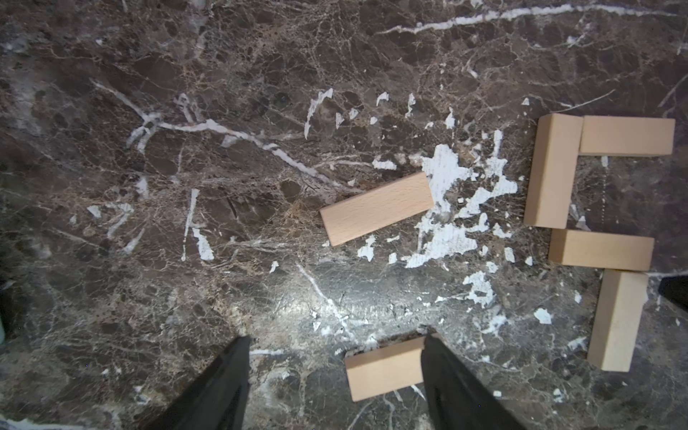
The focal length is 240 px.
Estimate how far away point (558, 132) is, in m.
0.20
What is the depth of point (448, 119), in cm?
20.6
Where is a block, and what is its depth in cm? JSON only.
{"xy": [366, 212], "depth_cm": 19.1}
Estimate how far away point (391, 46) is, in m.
0.20
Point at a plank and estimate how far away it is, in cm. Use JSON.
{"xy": [577, 247], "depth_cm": 21.2}
